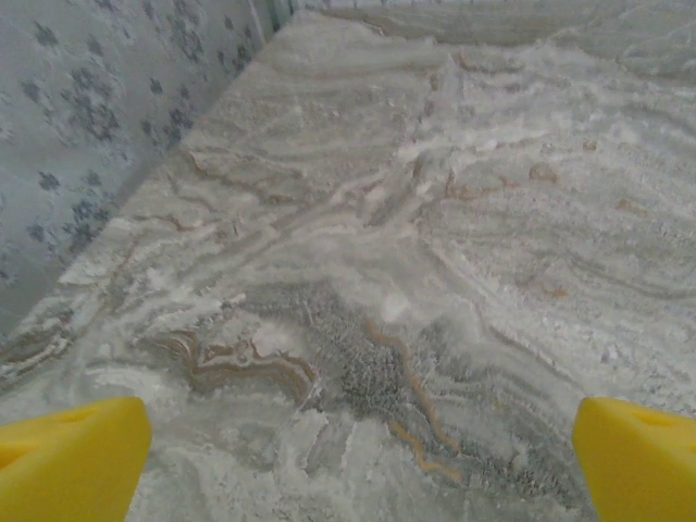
Input: camera to pixel (360, 312) distance pls
Give it in cm.
Output: 18.5 cm
Input: what is distance of pixel (477, 81) to the camera
Give it in cm.
Output: 28.6 cm
Input: Tell me the distance from the viewpoint to pixel (335, 280). Give it in cm.
Output: 19.8 cm
Input: What's the depth of pixel (251, 19) in this frame? Give it in cm.
Output: 43.0 cm
Input: Depth reading at pixel (315, 126)? Give it in cm.
Output: 28.3 cm
Input: i need the depth for pixel (282, 355)
Give it in cm.
Output: 17.8 cm
Input: Report the depth value at pixel (90, 451). Give it in cm.
Output: 7.5 cm
